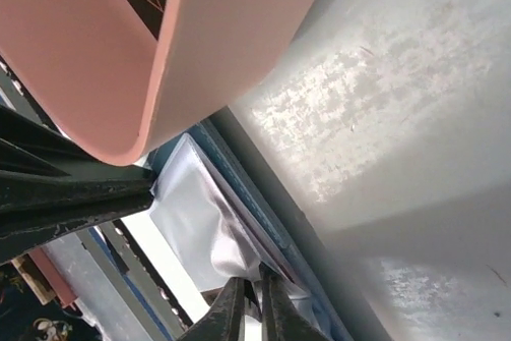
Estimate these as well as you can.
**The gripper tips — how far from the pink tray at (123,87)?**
7.4 centimetres

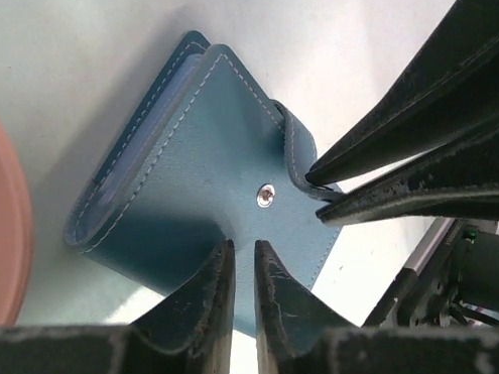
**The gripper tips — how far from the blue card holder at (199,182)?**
3.1 centimetres

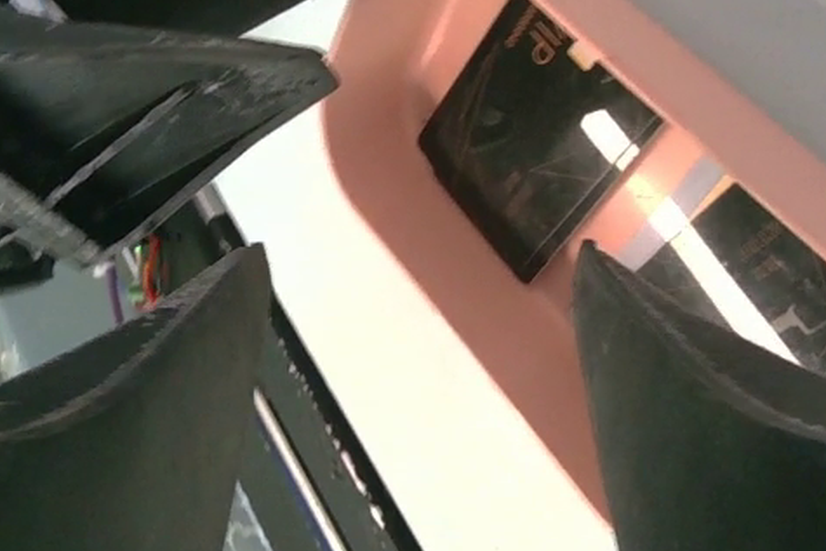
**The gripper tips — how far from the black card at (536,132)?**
9.3 centimetres

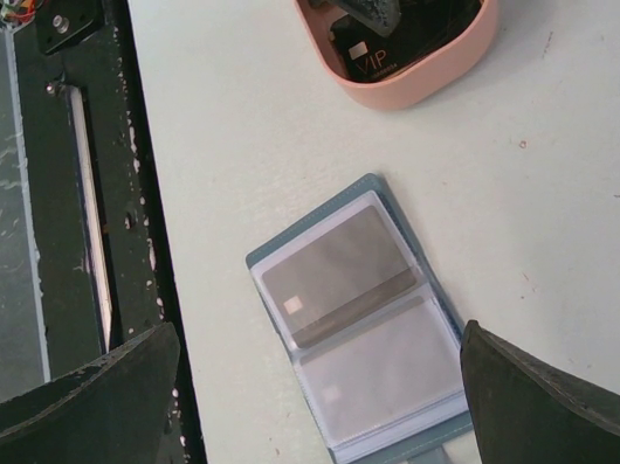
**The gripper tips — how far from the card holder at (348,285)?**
15.4 centimetres

